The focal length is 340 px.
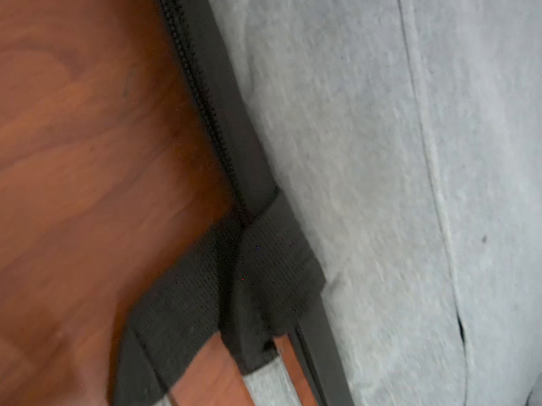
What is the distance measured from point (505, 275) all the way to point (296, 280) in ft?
0.60

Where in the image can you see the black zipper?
(199, 99)

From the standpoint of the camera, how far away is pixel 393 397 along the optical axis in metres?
0.16

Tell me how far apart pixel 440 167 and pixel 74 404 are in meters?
0.17

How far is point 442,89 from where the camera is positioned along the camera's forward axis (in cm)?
15.9

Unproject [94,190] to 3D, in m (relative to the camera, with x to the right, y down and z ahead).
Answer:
(-0.055, -0.003, 0.100)

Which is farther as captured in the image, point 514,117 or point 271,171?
point 514,117

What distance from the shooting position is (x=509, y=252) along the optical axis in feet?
0.76

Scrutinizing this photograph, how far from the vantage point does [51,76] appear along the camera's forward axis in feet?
0.30

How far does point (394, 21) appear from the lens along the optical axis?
13.4 cm

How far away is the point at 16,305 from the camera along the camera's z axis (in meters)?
0.09

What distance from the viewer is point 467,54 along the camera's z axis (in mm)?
173

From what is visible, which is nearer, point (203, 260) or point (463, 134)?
point (203, 260)

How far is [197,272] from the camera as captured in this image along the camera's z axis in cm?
12.1

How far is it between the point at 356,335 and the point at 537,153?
7.99 inches

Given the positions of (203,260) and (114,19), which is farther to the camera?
(203,260)

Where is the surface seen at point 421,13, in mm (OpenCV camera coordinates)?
(57, -68, 145)

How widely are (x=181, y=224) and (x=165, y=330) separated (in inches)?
1.42
